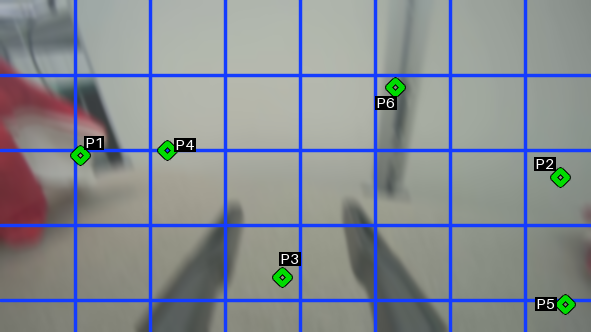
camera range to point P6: 21.6 inches
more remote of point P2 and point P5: Point P2
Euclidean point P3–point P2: 23.8 inches
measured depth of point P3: 8.2 inches
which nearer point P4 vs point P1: Point P1
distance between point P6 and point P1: 22.3 inches
